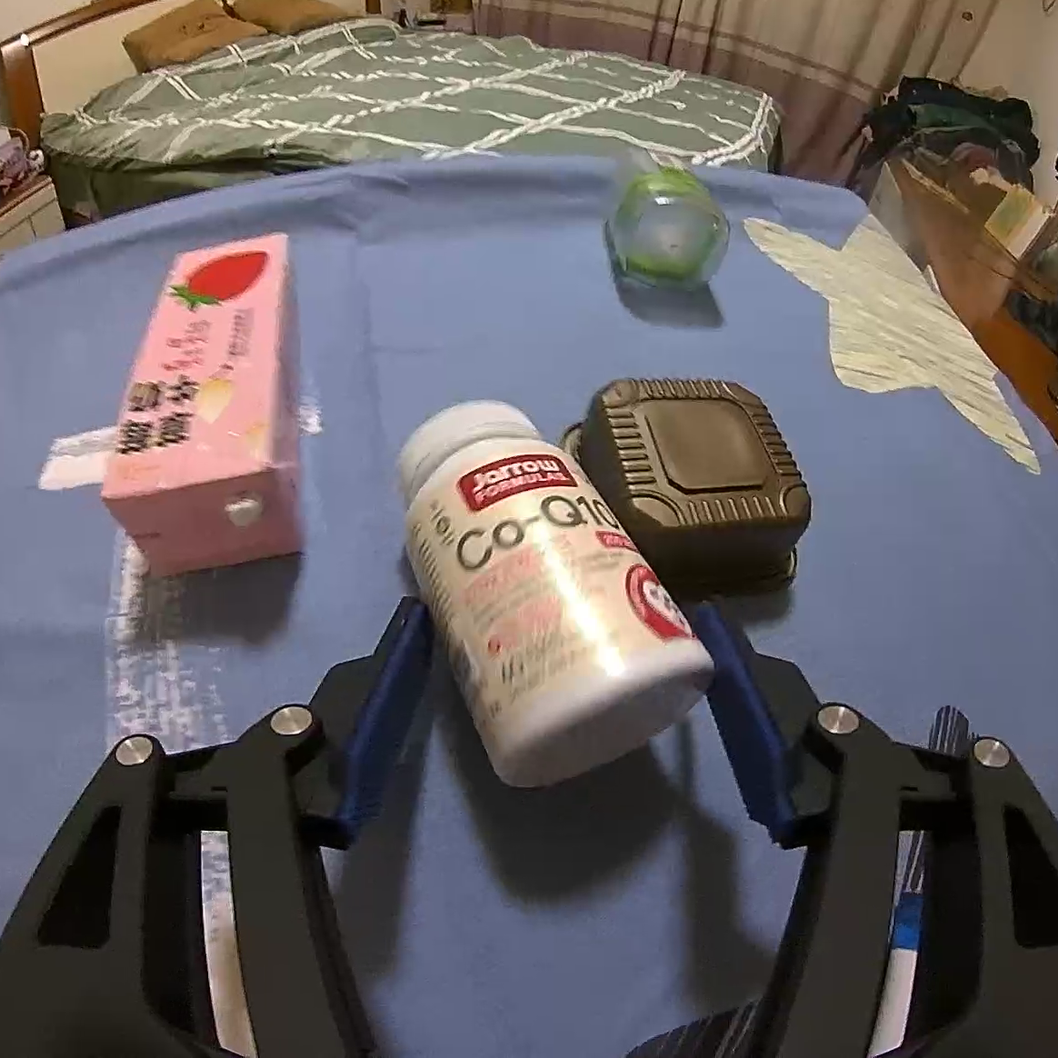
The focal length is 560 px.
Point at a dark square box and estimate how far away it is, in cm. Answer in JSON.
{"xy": [698, 477], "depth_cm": 14.5}
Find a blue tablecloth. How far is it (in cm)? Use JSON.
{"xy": [880, 514], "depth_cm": 18.4}
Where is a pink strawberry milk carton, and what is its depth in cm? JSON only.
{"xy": [216, 395], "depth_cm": 12.8}
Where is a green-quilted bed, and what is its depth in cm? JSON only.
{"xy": [416, 95], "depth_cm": 105.4}
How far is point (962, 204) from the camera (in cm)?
133.2
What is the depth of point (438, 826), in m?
0.107
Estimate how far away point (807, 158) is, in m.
2.303
